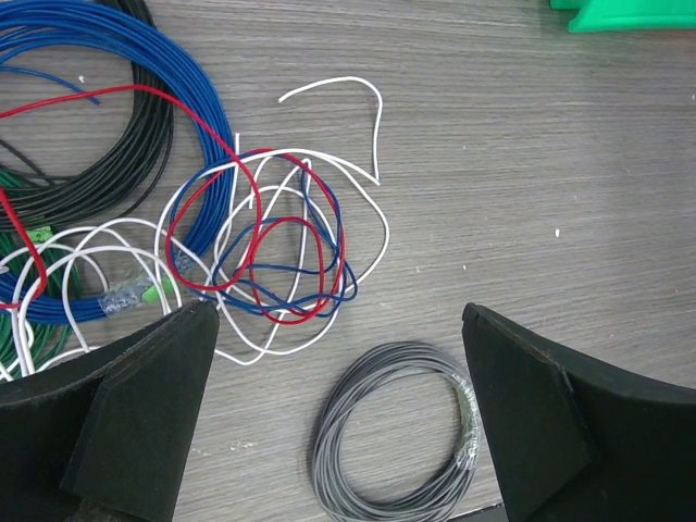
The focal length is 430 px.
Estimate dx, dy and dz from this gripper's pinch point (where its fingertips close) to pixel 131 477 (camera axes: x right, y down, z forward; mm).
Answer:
(-43, 28, -59)

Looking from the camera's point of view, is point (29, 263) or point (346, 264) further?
point (346, 264)

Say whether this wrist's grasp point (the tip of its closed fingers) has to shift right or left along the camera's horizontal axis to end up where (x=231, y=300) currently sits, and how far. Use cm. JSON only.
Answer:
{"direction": "left", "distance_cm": 5.9}

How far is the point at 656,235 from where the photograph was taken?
0.335 meters

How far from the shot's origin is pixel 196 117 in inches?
8.36

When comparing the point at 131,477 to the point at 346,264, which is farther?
the point at 346,264

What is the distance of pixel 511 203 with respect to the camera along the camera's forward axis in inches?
11.42

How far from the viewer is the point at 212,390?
0.235 metres

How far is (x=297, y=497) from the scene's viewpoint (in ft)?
0.833

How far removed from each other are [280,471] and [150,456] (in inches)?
6.66

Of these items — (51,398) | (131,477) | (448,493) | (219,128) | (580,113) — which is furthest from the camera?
(580,113)

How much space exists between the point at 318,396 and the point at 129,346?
0.169 metres

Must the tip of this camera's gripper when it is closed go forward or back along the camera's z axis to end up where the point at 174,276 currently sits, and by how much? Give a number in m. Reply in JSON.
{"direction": "forward", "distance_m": 0.057}

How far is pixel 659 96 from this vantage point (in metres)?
0.327

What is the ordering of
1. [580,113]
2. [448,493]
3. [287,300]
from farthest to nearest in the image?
[580,113] → [448,493] → [287,300]

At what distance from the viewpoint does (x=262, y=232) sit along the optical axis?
24.0 cm

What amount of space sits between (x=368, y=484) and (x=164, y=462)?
0.193m

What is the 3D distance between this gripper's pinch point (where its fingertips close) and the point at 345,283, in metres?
0.103

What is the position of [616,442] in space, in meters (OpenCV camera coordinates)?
(0.042, 0.028, 0.067)

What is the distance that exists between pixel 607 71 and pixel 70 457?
1.241ft

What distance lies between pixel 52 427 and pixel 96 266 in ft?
0.549

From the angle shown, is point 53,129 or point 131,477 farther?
point 53,129

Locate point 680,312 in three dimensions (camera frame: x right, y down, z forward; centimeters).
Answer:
(27.3, 4.1, 34.8)

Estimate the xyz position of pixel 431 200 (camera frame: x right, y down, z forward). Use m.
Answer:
(0.052, -0.040, 0.271)

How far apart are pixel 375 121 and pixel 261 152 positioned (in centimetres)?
8.0

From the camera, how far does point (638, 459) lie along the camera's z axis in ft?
0.204

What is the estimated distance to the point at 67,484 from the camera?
0.070 metres
